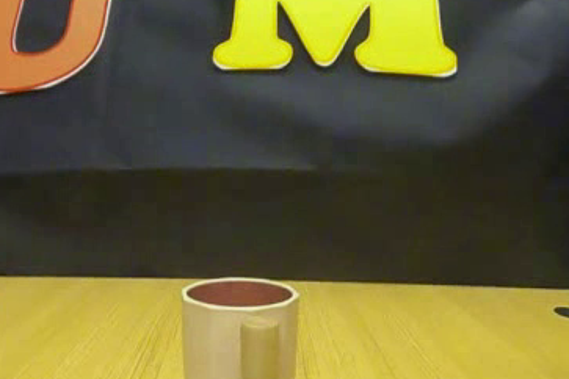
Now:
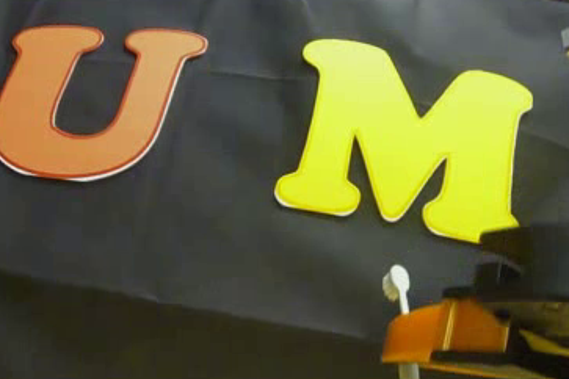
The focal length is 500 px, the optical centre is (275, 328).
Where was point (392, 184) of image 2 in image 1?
[320, 34]
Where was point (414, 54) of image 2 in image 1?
out of view
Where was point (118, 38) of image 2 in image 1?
out of view
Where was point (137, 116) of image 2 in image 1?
[83, 26]
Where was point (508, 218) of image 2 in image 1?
[441, 48]
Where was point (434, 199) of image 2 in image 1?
[364, 41]
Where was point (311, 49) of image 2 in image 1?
out of view
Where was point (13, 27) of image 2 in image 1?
out of view
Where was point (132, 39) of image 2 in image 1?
out of view
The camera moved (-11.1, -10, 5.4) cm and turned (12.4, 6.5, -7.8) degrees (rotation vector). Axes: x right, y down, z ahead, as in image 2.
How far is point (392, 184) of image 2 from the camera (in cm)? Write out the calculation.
Match in image 1: (320, 34)
Lens distortion: too large to triangulate
Estimated depth ≈ 62.5 cm
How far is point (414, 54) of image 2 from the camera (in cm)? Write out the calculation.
Match in image 1: out of view, so can't triangulate
Estimated depth ≈ 60.9 cm
